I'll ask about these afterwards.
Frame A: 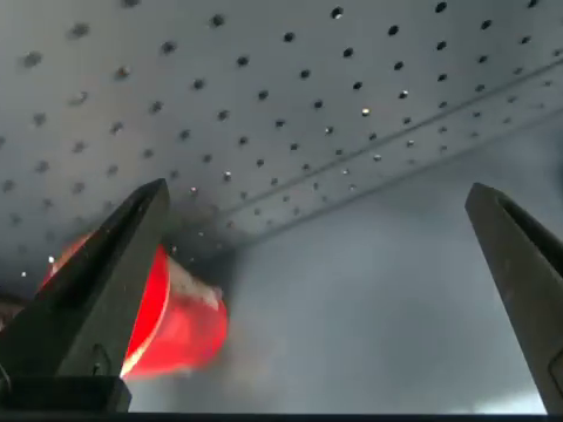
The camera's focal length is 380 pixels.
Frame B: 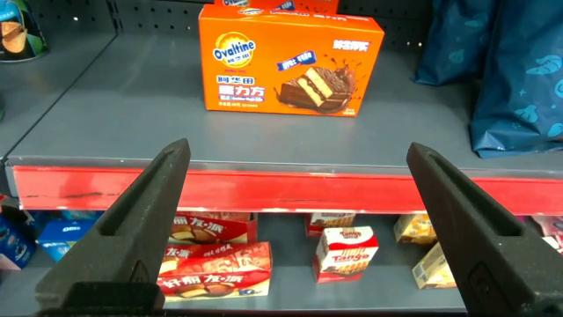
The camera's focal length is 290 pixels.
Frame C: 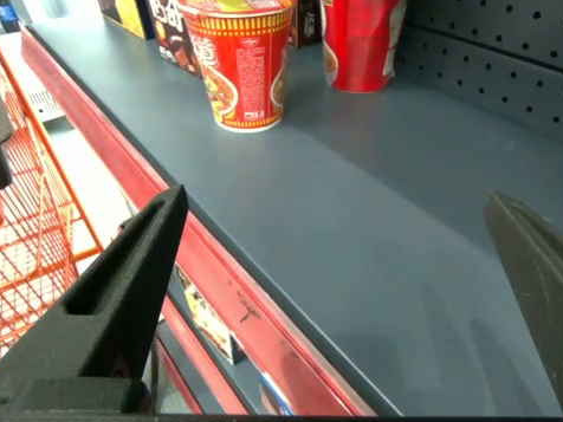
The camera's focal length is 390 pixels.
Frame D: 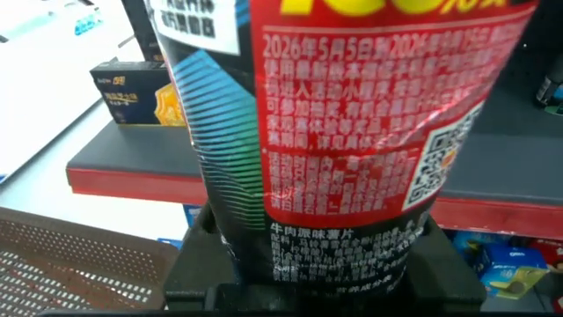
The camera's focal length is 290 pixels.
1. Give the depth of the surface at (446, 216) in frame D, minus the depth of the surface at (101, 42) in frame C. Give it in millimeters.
-239 millimeters.
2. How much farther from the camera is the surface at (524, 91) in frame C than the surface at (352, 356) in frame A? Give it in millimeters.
82 millimeters.
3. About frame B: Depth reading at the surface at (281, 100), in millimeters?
320 millimeters.
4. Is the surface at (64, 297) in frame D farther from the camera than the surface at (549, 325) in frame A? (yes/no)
Yes.
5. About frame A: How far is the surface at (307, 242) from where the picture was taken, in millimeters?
316 millimeters.
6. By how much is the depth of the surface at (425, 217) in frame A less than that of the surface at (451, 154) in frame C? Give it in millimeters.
58 millimeters.
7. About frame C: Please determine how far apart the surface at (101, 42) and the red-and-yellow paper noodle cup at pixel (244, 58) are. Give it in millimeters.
362 millimeters.
